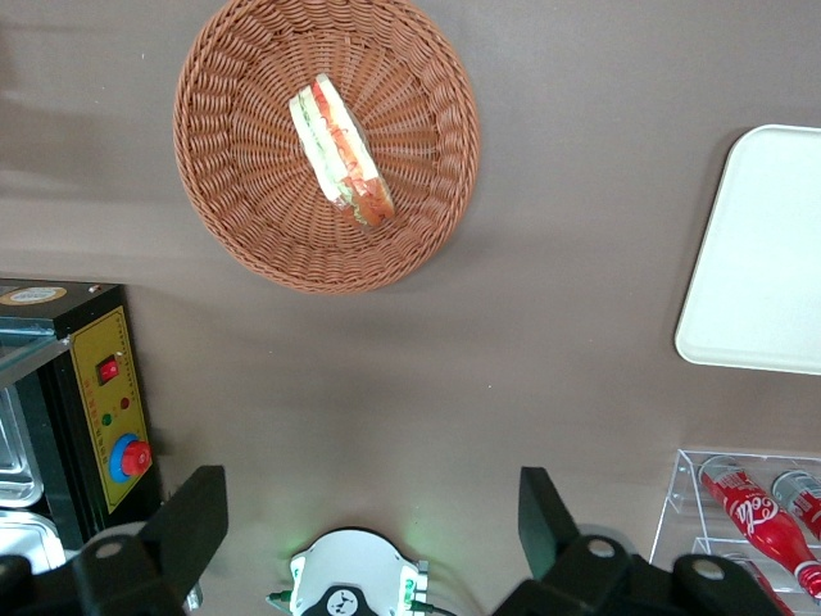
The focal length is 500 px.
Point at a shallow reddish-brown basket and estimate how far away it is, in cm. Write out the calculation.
Pixel: (232, 245)
Edge pixels: (175, 146), (480, 146)
Apparent size = 480 - 175 = 305 px
Physical size ≈ 29.5 cm
Distance = focal length * physical size / apparent size = 500 * 29.5 / 305 = 48.4 cm
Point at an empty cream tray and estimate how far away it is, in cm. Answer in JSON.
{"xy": [758, 256], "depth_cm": 54.3}
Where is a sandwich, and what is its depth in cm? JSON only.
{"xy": [341, 152], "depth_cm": 43.4}
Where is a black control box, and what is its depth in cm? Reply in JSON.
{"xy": [91, 410], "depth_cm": 53.8}
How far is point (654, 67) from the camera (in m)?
0.482
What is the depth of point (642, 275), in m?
0.558
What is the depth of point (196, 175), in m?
0.495
